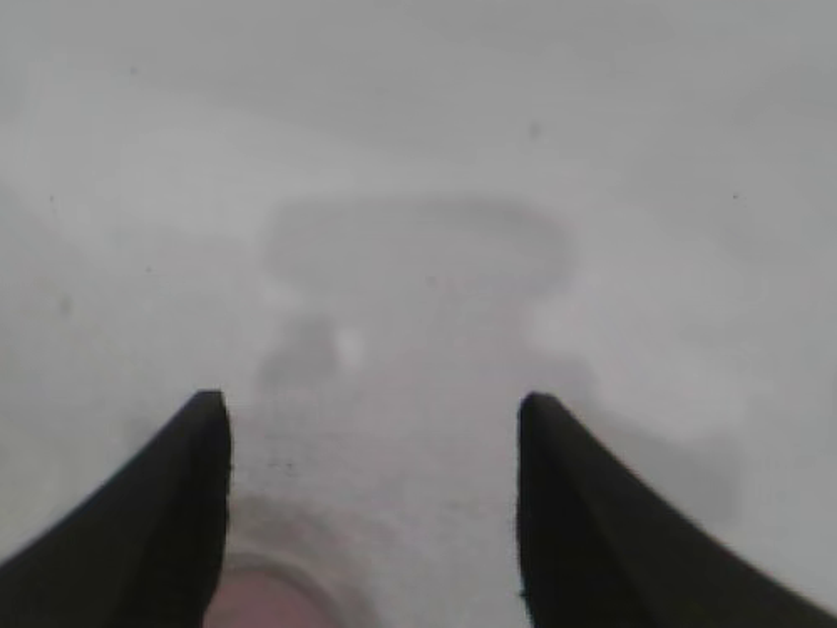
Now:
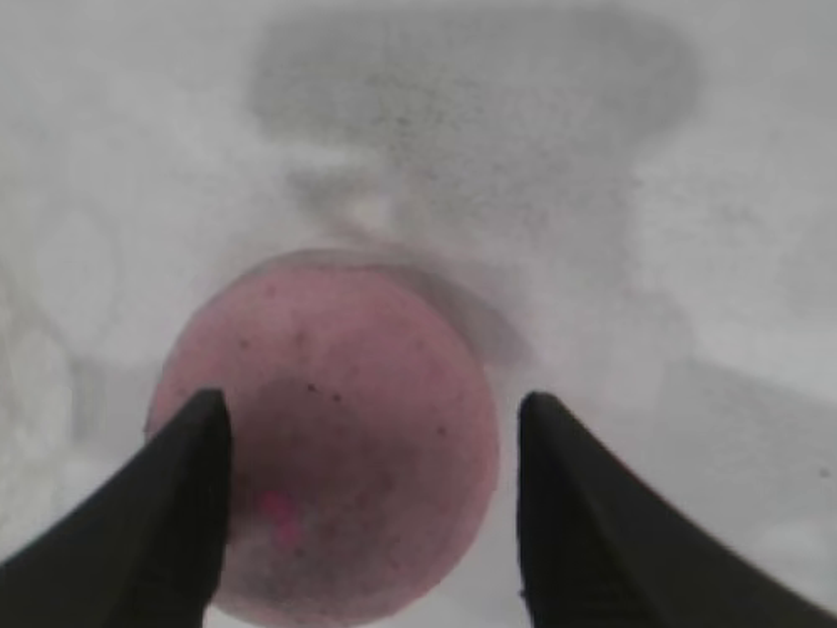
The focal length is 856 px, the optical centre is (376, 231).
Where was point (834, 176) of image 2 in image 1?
hidden
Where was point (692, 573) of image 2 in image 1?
on the gripper
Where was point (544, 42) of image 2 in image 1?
[387, 405]
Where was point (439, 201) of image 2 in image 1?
[320, 523]
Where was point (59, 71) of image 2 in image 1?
[39, 436]
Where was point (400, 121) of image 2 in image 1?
[290, 464]
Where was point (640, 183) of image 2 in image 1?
[459, 503]
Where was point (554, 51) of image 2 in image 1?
[394, 411]
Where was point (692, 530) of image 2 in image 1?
on the gripper
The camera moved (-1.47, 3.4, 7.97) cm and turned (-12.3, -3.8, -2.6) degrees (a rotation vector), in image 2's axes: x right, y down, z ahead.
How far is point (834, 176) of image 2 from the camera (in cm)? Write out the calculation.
In image 1: hidden, so can't triangulate
Depth by eye ≈ 16.5 cm
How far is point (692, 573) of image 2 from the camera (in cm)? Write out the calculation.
In image 1: it moves with the camera, so can't triangulate
Depth by eye ≈ 7.8 cm
